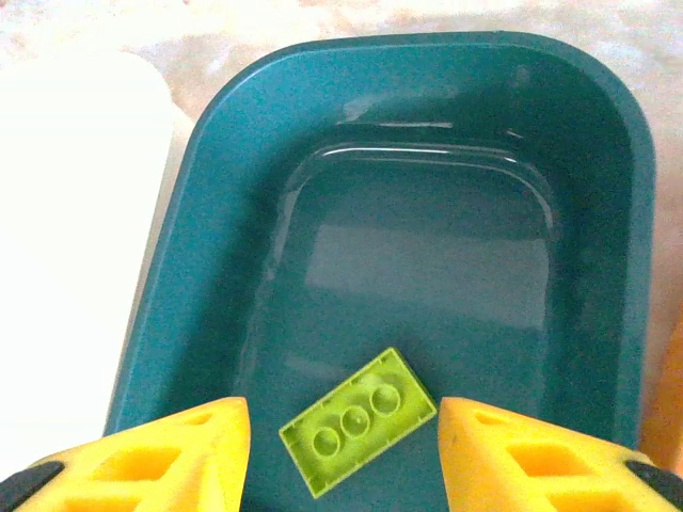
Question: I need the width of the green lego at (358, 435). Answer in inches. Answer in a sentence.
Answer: Side to side, the width of the green lego at (358, 435) is about 1.2 in.

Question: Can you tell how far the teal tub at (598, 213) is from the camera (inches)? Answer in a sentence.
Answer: The teal tub at (598, 213) sits 5.6 in from the camera.

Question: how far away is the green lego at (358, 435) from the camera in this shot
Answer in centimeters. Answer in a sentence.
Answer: The estimated depth of the green lego at (358, 435) from the camera is 17.4 cm.

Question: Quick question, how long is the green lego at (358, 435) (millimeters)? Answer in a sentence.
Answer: Measured end to end, the green lego at (358, 435) is approximately 63 mm.

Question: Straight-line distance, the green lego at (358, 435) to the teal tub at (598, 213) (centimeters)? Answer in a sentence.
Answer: The teal tub at (598, 213) lies at a distance from the green lego at (358, 435) of about 12.4 cm.

